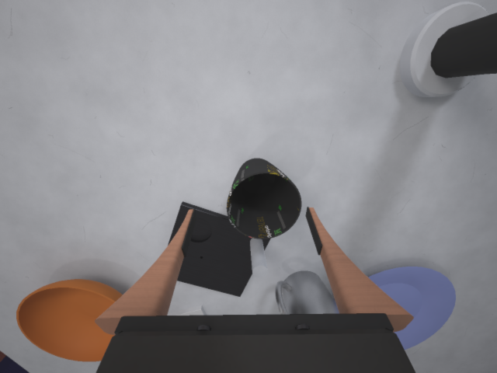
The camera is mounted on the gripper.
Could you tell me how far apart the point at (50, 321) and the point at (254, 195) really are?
40.6 centimeters
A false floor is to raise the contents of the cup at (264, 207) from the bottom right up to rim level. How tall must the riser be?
9.0 centimeters
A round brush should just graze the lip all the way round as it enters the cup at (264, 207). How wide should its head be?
7.1 centimeters
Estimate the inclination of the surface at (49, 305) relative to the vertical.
53 deg
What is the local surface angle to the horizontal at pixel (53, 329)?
50 deg
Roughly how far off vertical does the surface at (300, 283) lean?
7 deg
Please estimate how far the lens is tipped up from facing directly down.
22 deg
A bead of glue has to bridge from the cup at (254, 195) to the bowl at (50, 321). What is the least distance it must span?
23.9 centimeters
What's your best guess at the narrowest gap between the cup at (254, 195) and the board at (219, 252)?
4.6 centimeters
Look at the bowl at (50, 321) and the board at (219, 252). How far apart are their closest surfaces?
5.8 centimeters
